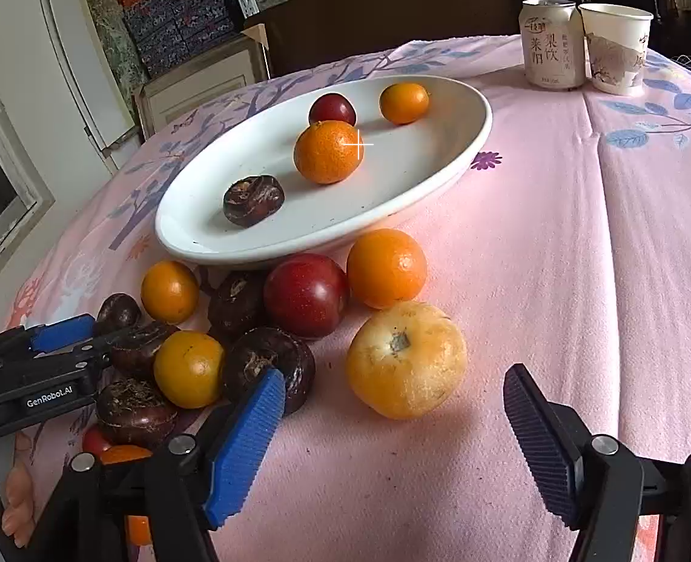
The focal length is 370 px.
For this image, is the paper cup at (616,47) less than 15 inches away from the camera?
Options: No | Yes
Yes
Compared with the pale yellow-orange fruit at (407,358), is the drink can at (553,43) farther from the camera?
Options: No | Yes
Yes
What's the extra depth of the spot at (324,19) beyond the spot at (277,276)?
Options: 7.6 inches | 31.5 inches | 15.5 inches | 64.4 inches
31.5 inches
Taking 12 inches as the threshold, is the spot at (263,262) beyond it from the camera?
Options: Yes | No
No
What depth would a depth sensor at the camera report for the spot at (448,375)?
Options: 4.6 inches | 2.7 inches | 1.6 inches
4.6 inches
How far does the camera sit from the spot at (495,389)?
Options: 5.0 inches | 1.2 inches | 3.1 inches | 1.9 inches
5.0 inches
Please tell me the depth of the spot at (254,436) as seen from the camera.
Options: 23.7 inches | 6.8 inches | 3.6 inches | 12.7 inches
3.6 inches
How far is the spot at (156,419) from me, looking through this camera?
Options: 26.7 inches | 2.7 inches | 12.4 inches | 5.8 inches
5.8 inches
